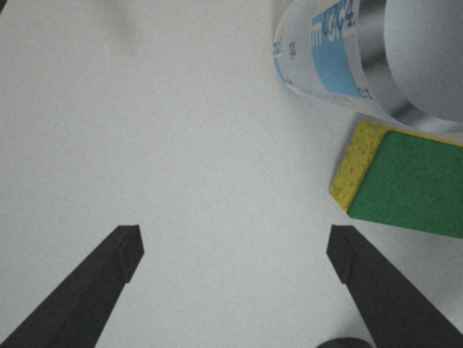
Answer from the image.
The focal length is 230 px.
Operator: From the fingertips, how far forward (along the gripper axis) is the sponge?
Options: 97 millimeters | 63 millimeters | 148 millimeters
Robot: 63 millimeters
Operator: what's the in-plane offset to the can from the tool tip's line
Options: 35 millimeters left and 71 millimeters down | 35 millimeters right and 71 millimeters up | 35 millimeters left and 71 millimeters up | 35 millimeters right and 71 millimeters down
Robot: 35 millimeters right and 71 millimeters up
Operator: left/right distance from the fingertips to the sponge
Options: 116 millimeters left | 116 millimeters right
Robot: 116 millimeters right
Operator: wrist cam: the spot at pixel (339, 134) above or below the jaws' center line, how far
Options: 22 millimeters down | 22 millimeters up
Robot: 22 millimeters up
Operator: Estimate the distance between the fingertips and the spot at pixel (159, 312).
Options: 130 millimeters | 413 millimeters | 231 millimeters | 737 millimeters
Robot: 231 millimeters
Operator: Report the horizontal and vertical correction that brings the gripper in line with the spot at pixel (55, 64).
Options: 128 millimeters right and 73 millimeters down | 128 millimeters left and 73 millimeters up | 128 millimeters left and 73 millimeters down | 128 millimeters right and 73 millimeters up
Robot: 128 millimeters left and 73 millimeters up
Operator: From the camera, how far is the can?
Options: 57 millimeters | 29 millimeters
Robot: 57 millimeters
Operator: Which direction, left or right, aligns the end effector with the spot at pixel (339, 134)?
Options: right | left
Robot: right
